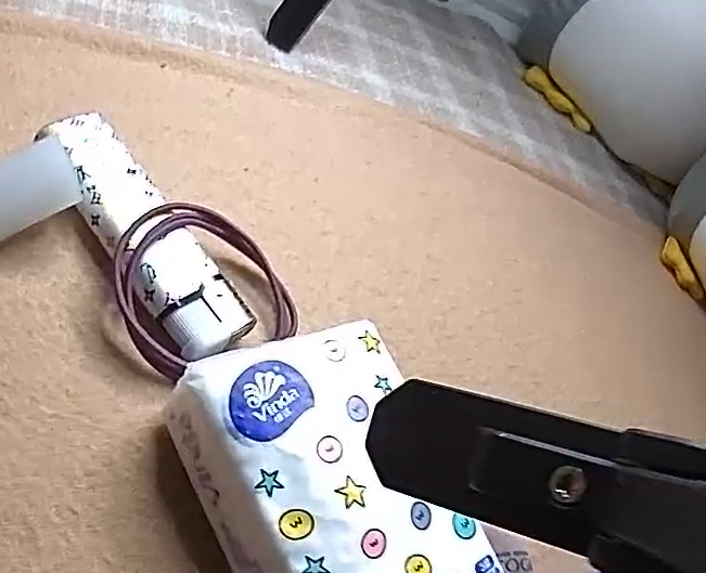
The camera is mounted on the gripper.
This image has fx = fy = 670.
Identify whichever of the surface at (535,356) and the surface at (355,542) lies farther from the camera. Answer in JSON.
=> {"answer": "surface at (535,356)"}
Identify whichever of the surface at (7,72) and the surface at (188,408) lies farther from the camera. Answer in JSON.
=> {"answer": "surface at (7,72)"}
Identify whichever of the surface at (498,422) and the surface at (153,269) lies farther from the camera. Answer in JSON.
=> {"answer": "surface at (153,269)"}
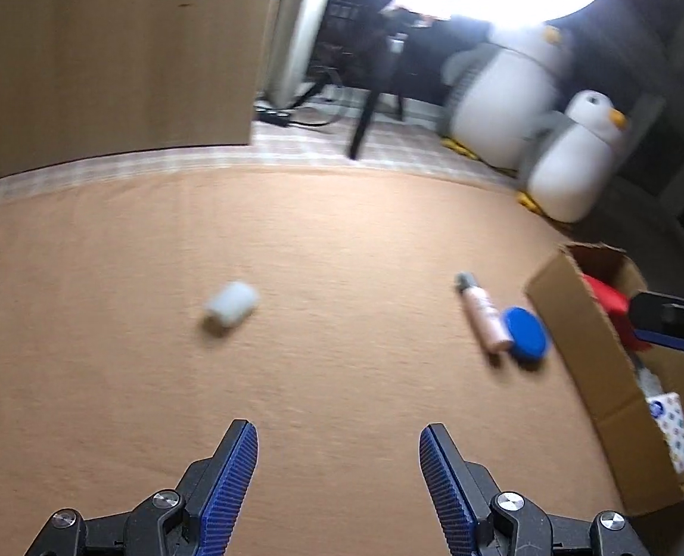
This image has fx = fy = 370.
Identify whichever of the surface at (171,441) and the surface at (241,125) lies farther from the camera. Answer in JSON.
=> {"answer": "surface at (241,125)"}
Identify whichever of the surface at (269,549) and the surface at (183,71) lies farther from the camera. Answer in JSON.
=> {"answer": "surface at (183,71)"}
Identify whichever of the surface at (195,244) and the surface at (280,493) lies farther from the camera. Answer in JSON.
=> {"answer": "surface at (195,244)"}
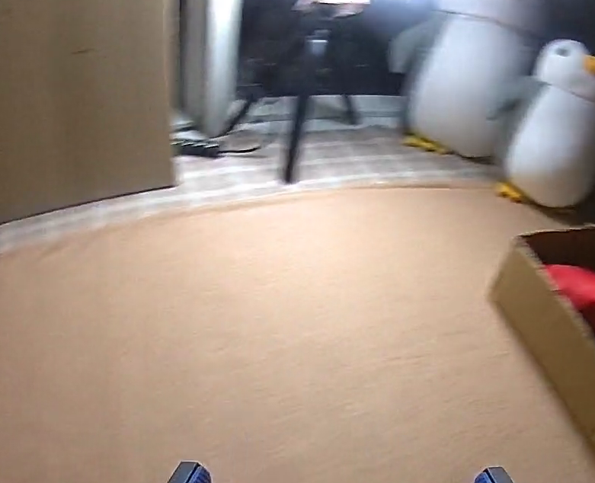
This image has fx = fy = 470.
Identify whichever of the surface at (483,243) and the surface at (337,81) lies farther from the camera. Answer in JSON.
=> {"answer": "surface at (337,81)"}
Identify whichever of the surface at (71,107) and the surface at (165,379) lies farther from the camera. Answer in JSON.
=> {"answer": "surface at (71,107)"}
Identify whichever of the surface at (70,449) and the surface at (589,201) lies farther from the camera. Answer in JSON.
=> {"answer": "surface at (589,201)"}
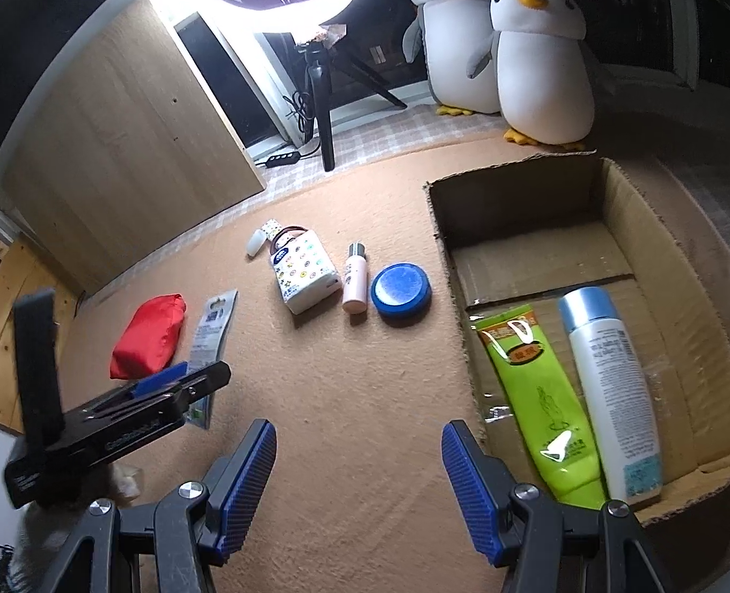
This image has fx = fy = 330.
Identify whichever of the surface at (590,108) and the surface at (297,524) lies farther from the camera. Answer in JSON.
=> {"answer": "surface at (590,108)"}
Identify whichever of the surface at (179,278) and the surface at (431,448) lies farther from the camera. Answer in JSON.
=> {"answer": "surface at (179,278)"}
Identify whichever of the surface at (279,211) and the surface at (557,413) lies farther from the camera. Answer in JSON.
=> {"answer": "surface at (279,211)"}
